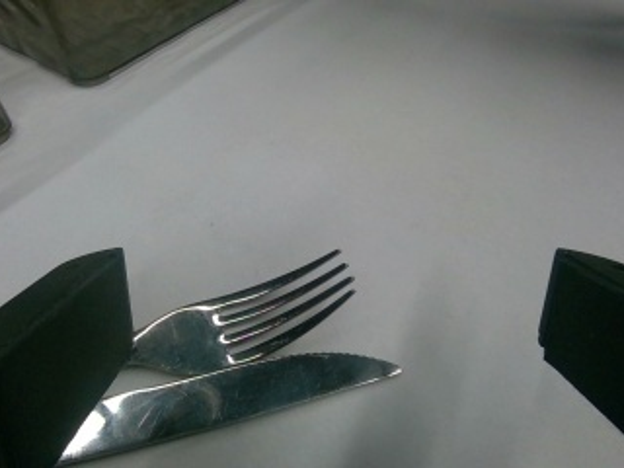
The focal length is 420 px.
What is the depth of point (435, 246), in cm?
16.3
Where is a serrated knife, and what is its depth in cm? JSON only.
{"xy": [155, 414], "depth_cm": 11.5}
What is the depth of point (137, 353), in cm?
12.4
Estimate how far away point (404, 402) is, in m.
0.12
